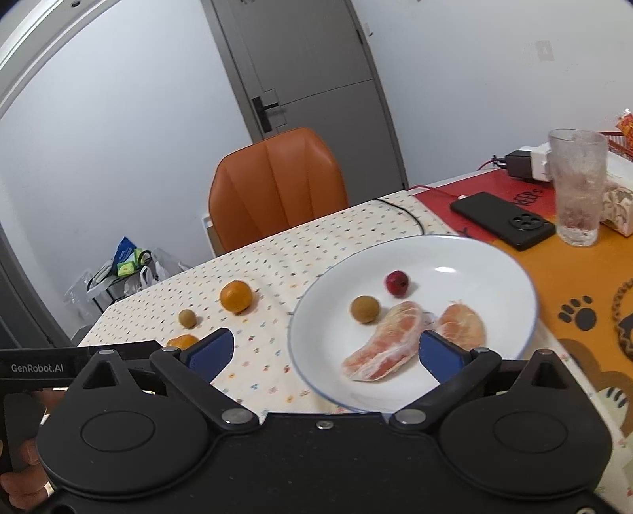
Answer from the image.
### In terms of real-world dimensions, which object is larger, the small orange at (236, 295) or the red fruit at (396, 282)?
the small orange

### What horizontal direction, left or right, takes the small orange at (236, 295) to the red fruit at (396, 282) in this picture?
right

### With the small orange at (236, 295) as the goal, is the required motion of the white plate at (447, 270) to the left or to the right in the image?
left

